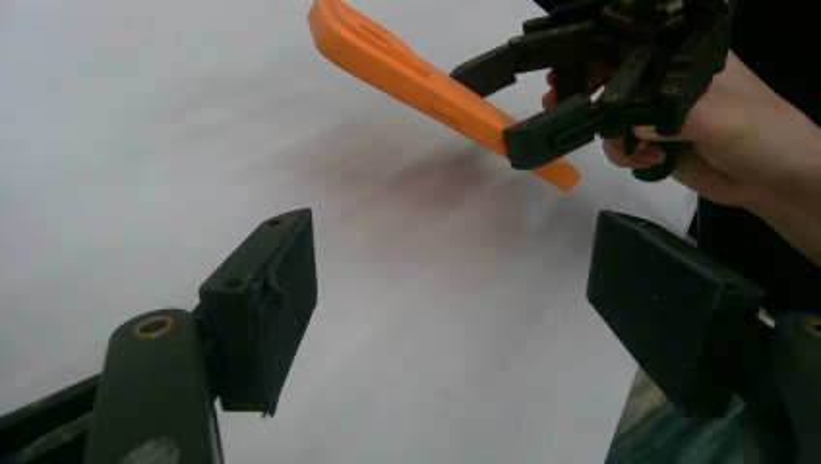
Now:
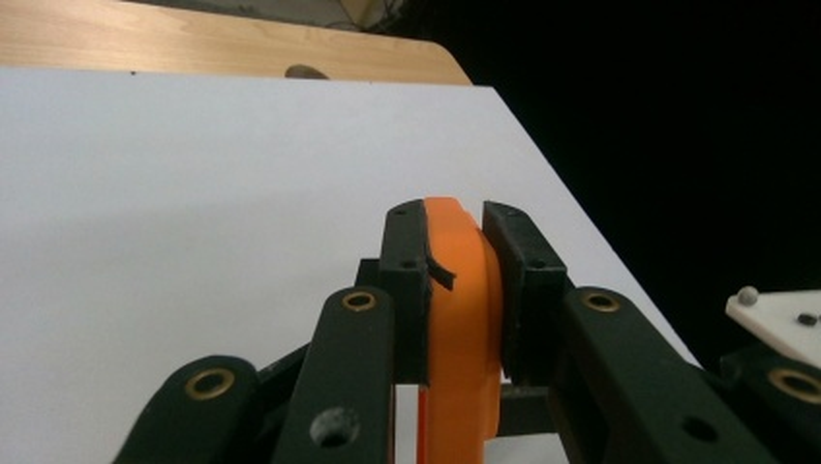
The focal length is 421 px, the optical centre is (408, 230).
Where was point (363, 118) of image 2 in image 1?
out of view
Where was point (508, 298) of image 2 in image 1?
on the gripper
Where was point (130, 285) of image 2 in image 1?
[116, 59]
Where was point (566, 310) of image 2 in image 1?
on the gripper
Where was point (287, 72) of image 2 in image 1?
out of view
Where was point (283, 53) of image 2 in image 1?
out of view
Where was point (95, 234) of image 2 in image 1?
[66, 24]
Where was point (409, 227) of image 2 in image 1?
on the gripper
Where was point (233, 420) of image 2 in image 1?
on the gripper
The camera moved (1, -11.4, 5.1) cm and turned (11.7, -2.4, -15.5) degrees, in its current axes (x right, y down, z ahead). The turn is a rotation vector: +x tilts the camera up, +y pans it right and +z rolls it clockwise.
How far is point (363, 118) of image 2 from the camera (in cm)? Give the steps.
Match in image 1: out of view, so can't triangulate
Depth ≈ 37.4 cm
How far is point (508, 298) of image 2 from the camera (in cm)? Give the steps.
Match in image 1: it moves with the camera, so can't triangulate
Depth ≈ 8.5 cm
